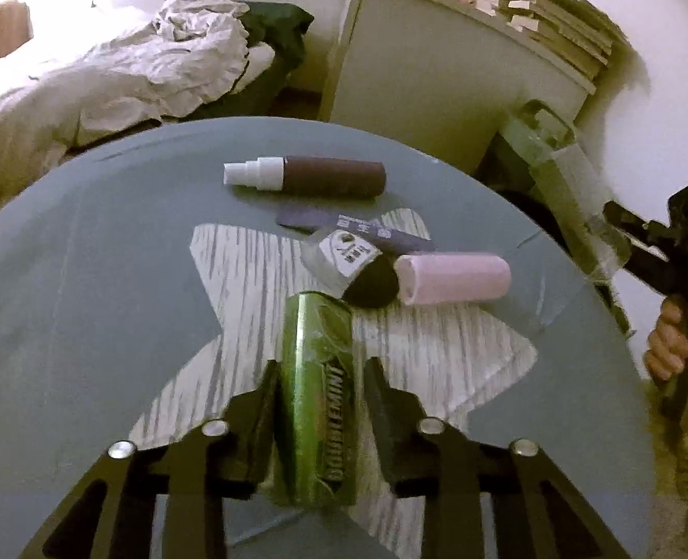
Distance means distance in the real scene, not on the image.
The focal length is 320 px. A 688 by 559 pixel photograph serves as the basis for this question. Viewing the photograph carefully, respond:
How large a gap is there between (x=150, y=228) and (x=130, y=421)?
105 mm

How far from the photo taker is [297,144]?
237mm

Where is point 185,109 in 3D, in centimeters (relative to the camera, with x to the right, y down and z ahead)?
(-30.2, -33.7, 49.9)

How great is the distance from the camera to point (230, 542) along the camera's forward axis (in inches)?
3.07

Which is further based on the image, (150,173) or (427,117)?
(427,117)

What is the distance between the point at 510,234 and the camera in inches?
9.53

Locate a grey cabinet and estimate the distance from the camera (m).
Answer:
(434, 60), 0.499 m

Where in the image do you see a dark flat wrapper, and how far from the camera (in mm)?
(357, 228), 184 mm

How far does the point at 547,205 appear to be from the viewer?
473 mm

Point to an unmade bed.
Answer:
(48,91)

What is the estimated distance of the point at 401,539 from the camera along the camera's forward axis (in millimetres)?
93

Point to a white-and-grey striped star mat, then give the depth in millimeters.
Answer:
[254,297], 145 millimeters

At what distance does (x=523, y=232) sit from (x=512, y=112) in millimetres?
461

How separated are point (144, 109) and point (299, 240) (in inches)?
15.44

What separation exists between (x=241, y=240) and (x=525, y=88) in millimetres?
690

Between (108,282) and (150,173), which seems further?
(150,173)

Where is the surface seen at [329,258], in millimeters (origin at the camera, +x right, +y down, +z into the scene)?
(-7, -10, 154)

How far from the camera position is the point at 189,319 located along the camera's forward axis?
0.420 feet

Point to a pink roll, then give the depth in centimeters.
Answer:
(452,279), 15.7 centimeters

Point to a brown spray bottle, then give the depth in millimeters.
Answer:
(316, 177), 193 millimeters

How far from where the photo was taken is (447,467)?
2.38 inches

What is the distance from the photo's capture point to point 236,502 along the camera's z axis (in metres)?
0.089
